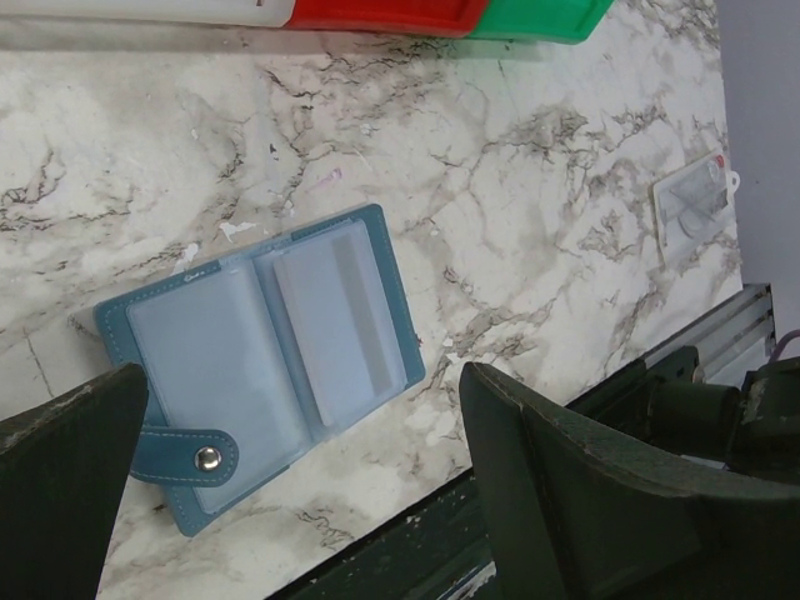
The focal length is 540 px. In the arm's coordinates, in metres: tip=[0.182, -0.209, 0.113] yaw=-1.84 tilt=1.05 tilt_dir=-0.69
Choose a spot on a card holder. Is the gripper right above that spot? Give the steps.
Card holder: pixel (269, 338)
Going straight down, the gripper lands at: (185, 360)
Error right in the picture ~ 0.040 m
Error up in the picture ~ 0.009 m
Picture right, in the arm's axes = (cos(yaw), sin(yaw)) = (cos(-1.84), sin(-1.84)) = (-0.266, -0.964)
Picture up, in the arm's axes = (-sin(yaw), cos(yaw)) = (0.964, -0.266)
Move = error right * picture right + error up * picture up = 0.040 * (-0.266, -0.964) + 0.009 * (0.964, -0.266) = (-0.002, -0.041) m
New position = tip + move = (0.182, -0.209) + (-0.002, -0.041) = (0.180, -0.250) m
Length of the move = sqrt((-0.002)**2 + (-0.041)**2) = 0.041 m
Lined up (within 0.02 m)? 0.041 >= 0.02, so no
